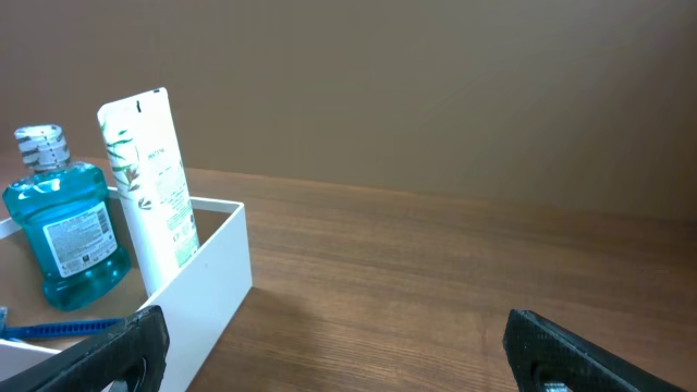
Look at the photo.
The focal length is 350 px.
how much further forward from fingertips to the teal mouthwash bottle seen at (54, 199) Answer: 20.2cm
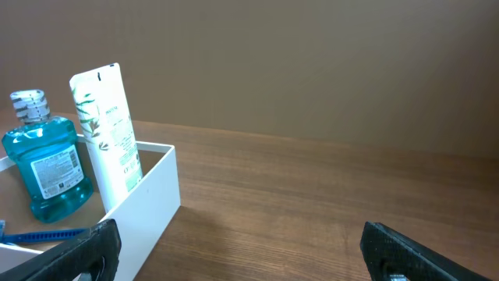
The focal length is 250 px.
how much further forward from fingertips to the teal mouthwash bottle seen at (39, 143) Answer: 20.2cm
